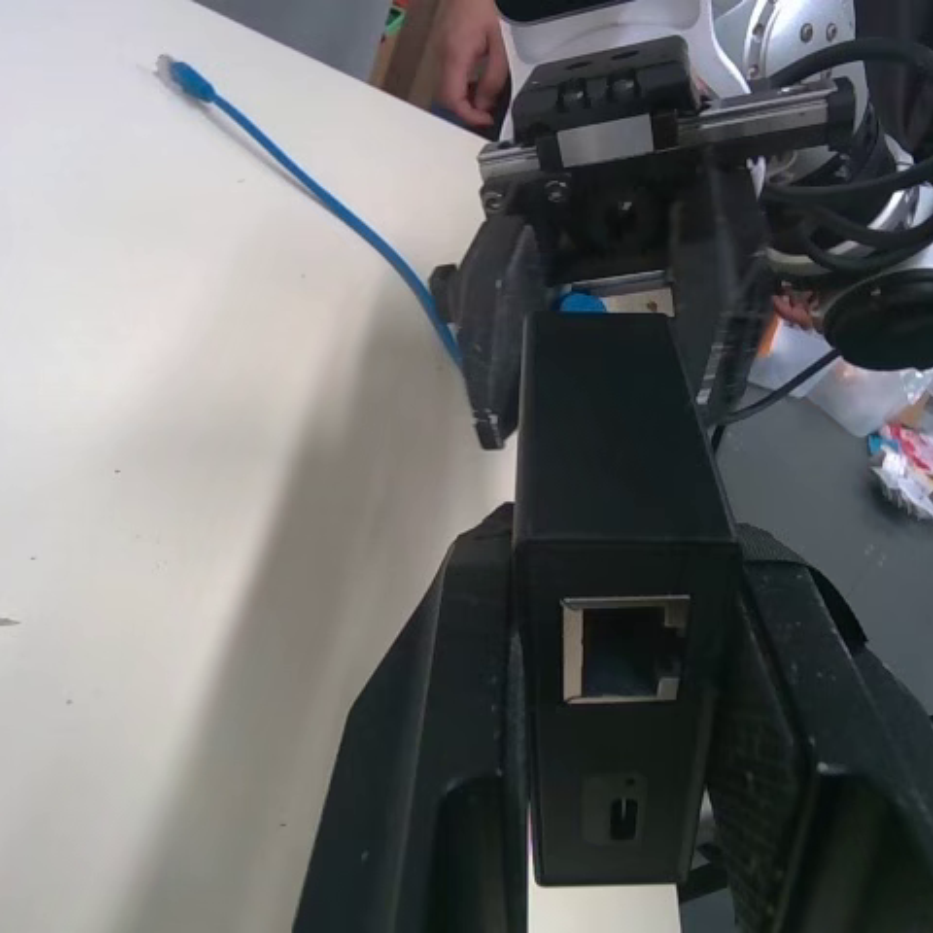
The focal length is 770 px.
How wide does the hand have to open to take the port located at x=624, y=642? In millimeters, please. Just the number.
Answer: 11
